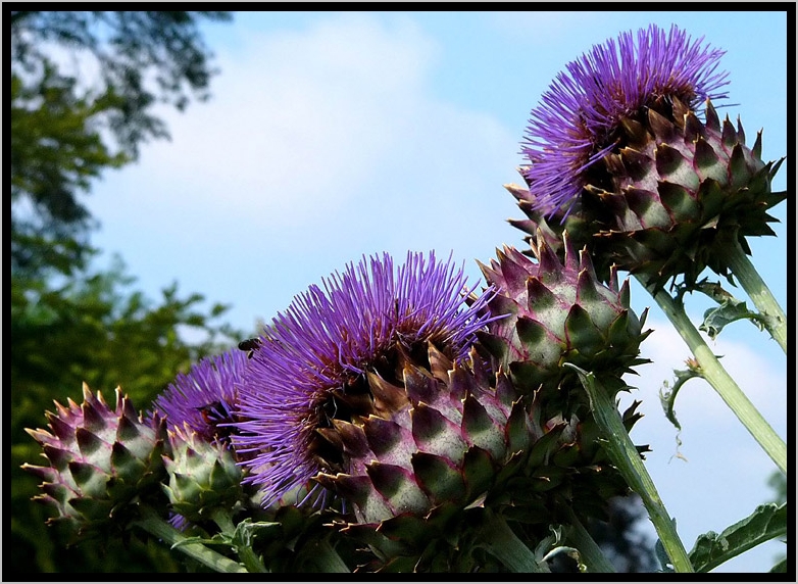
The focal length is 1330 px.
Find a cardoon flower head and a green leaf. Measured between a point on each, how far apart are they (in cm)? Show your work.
Cardoon flower head: at (344, 360), depth ~ 39.6 cm
Green leaf: at (739, 537), depth ~ 37.7 cm
Difference across the image ~ 12.3 cm
Depth difference = 39.6 - 37.7 = 1.9 cm
Total distance = sqrt(difference across the image**2 + depth difference**2) = sqrt(12.3**2 + 1.9**2) = 12.4 cm
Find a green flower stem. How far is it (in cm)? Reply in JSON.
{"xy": [633, 468], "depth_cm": 36.6}
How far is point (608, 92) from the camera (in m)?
0.46
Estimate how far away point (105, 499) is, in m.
0.43
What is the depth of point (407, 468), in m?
0.36
